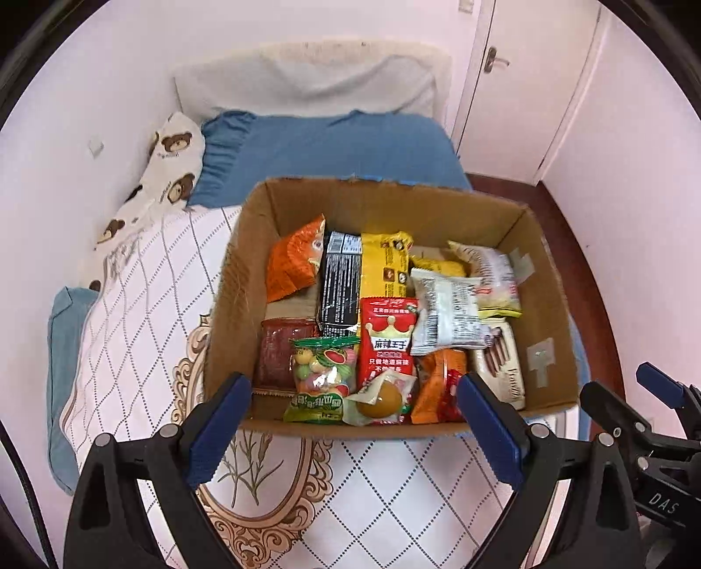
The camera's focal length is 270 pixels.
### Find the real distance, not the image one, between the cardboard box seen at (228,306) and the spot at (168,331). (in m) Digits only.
0.154

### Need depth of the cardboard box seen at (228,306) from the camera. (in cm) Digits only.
20.7

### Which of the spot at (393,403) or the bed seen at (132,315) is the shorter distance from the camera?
spot at (393,403)

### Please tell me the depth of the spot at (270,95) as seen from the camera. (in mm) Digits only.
1044

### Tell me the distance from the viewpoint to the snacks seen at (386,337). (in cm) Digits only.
25.3

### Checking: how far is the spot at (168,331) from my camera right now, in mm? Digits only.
281

